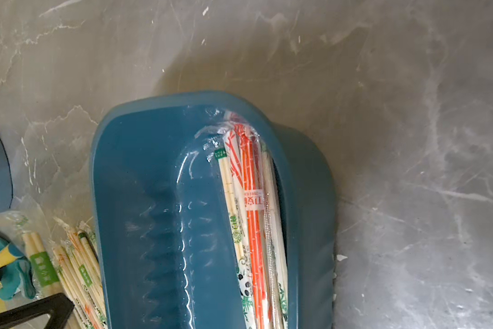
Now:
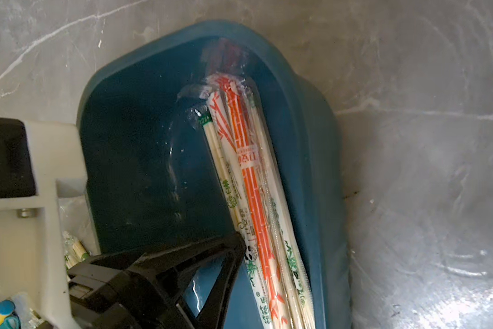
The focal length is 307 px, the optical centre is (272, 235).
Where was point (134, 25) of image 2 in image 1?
[261, 5]
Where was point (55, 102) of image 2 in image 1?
[127, 58]
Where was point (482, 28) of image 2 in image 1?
out of view
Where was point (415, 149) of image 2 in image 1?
out of view
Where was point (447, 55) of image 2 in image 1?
out of view
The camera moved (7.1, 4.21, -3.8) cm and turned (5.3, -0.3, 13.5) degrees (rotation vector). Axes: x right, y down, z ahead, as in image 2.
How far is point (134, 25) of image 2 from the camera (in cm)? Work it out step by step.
Match in image 1: (261, 5)
Lens distortion: small, but non-square pixels can throw off triangulation
Estimated depth ≈ 23.0 cm
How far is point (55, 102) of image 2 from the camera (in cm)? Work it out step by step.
Match in image 1: (127, 58)
Lens distortion: small, but non-square pixels can throw off triangulation
Estimated depth ≈ 30.6 cm
